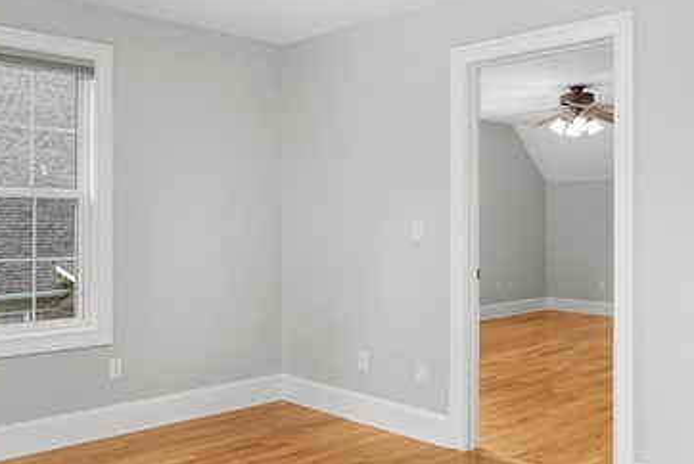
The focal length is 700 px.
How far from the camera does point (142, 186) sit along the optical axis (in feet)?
13.9

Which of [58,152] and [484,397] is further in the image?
[484,397]

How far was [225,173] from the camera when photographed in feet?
15.3

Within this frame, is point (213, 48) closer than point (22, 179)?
No

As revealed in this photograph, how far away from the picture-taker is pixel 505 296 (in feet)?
31.2

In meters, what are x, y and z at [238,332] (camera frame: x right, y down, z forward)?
(-0.75, 0.69, 4.76)

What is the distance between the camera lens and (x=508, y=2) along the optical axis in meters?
3.81

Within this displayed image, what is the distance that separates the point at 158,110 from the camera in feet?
14.1

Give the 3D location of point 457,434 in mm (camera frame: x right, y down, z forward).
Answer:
(611, 1142, 4025)

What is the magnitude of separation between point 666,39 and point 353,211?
2050mm

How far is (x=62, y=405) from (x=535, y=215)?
7633 mm

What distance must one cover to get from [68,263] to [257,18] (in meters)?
1.90

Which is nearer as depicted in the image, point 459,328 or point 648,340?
point 648,340

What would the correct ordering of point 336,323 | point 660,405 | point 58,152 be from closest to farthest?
point 660,405, point 58,152, point 336,323

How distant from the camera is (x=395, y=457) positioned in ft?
12.7

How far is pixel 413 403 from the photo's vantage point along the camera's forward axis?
4.26m

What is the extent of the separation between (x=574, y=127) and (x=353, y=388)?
4.56 metres

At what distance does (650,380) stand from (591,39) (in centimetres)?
163

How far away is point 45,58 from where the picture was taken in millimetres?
3762

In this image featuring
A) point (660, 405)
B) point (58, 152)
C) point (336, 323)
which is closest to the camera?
point (660, 405)

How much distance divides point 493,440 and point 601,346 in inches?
139

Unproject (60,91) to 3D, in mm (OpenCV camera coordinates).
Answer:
(-1680, -825, 3951)

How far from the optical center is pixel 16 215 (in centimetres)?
375
